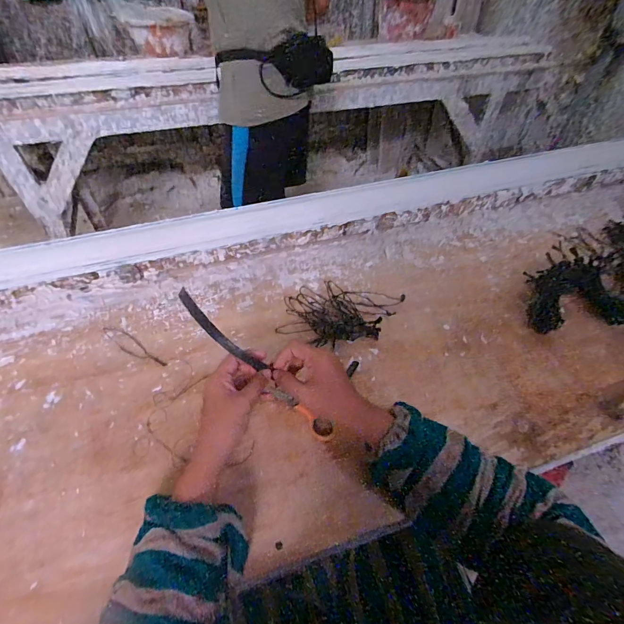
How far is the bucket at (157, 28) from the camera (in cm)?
139.6
